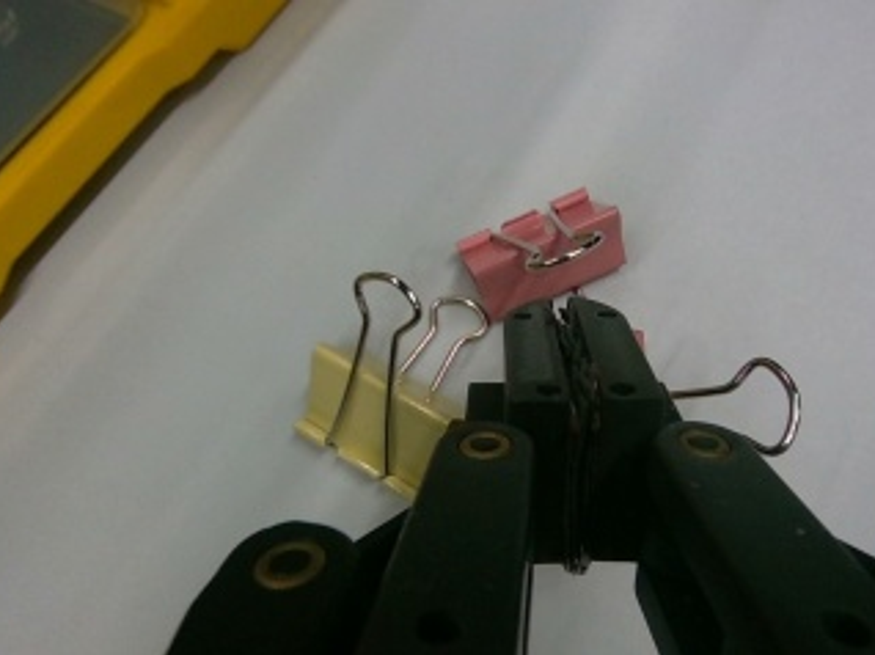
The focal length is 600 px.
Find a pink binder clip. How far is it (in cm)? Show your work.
Position in the image: (554, 251)
Endpoints: (477, 281), (619, 220)
Span in the image = √((619 − 477)² + (281 − 220)²) = 155 px
True span ≈ 4.1 cm
Depth = focal length × true span / span in the image = 600 × 4.1 / 155 = 15.9 cm
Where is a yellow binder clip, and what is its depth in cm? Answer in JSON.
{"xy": [381, 419], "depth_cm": 14.7}
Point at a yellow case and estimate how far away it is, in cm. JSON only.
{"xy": [188, 28], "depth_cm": 20.4}
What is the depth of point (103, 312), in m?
0.187
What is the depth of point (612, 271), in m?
0.174
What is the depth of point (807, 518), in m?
0.062
